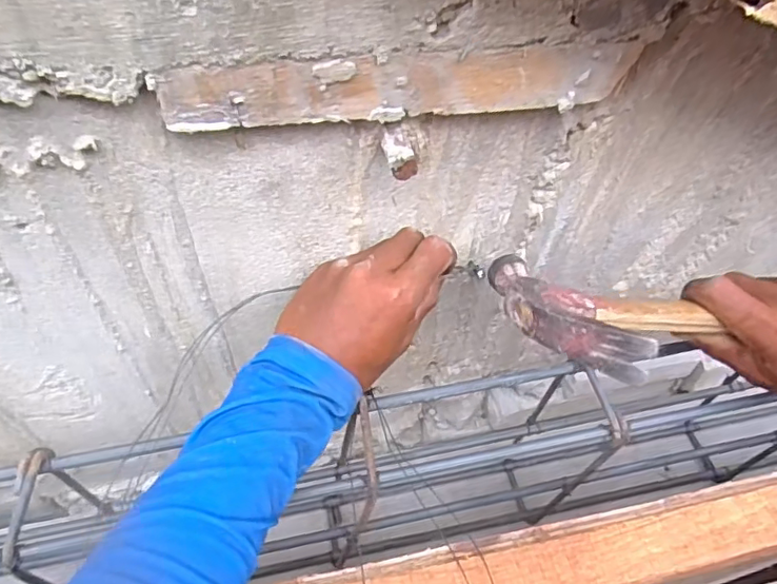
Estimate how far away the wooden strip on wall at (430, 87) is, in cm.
29.0
